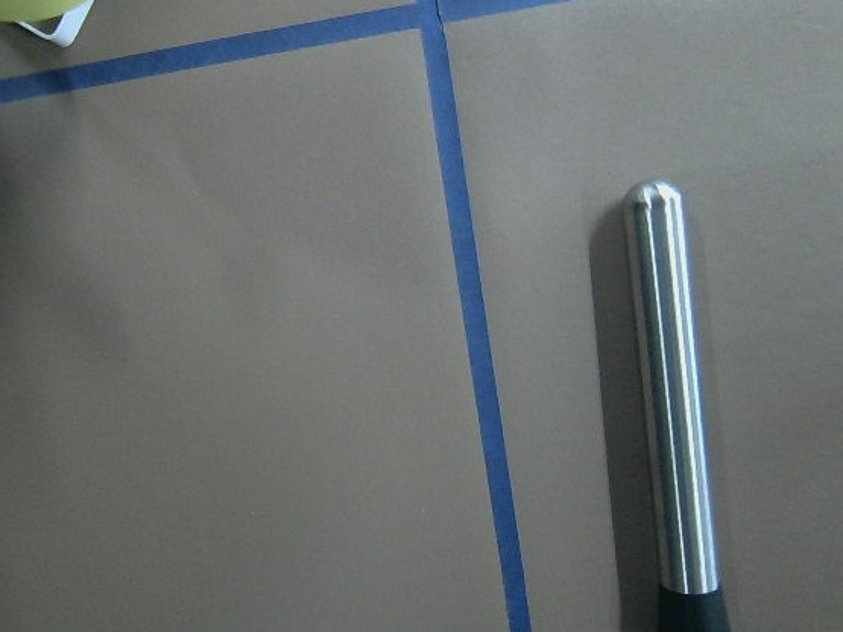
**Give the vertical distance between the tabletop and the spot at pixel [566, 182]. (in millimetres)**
0 millimeters

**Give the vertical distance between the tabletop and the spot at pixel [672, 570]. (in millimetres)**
18 millimeters

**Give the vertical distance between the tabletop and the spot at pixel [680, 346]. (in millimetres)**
18 millimeters

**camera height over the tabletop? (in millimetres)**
309 millimeters

